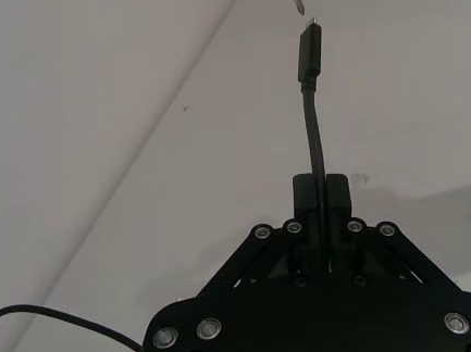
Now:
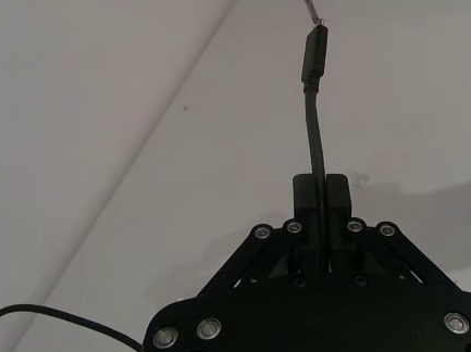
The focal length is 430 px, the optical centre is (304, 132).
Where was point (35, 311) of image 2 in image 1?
[34, 311]
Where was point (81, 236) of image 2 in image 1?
[80, 236]
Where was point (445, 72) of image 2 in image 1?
[444, 73]
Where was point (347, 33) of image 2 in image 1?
[346, 34]
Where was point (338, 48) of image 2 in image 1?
[338, 49]
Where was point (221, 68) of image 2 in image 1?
[220, 69]
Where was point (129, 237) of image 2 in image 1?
[128, 238]
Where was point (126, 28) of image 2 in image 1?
[126, 29]
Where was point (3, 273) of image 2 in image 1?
[3, 274]
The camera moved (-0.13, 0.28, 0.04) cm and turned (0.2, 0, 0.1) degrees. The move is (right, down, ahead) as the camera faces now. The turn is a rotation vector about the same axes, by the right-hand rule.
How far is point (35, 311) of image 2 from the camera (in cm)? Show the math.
In image 1: (34, 311)
Lens distortion: small
Without the rotation = (34, 311) rotated by (-0.2, 0, -0.1) degrees = (34, 313)
Disparity in y = 313 - 311 = 2 px, too small to triangulate
Depth by eye ≈ 41.2 cm
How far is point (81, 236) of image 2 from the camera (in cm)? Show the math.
In image 1: (80, 236)
Lens distortion: small
Without the rotation = (80, 236) rotated by (-0.2, 0, -0.1) degrees = (80, 238)
Disparity in y = 238 - 236 = 2 px, too small to triangulate
Depth by eye ≈ 50.5 cm
